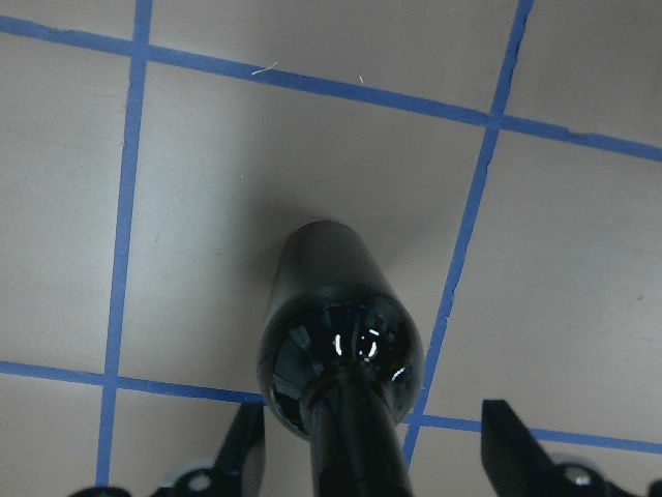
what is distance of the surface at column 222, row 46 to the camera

That's 31.0 cm.

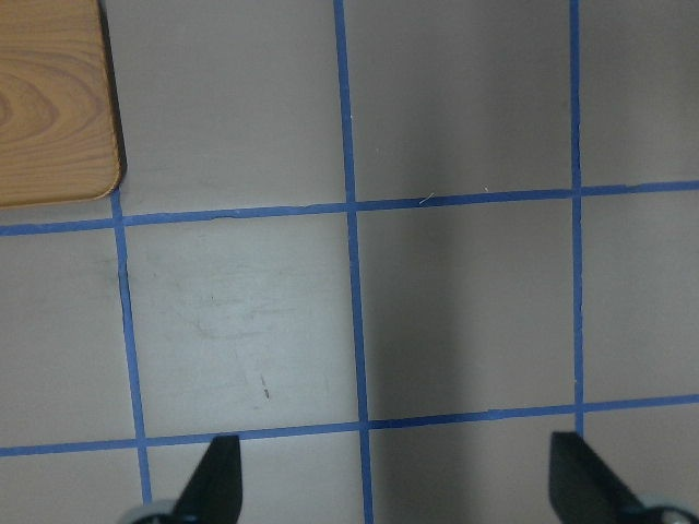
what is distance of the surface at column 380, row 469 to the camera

That's 55.9 cm.

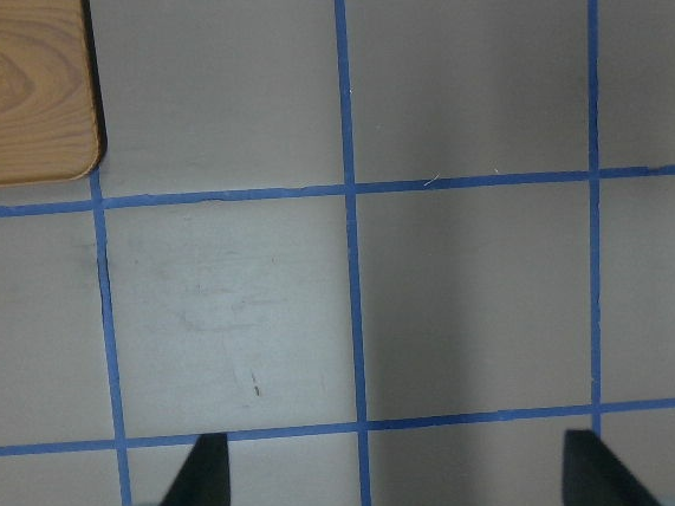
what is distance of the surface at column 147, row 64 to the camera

That's 51.3 cm.

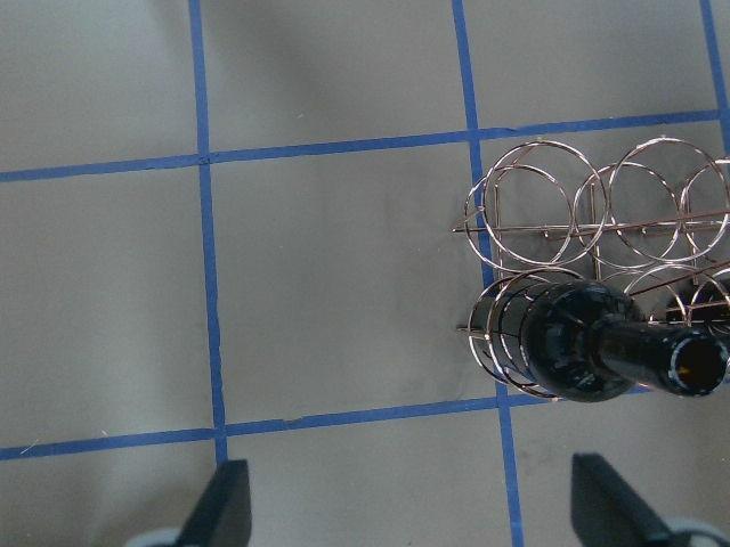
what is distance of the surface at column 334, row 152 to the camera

That's 47.3 cm.

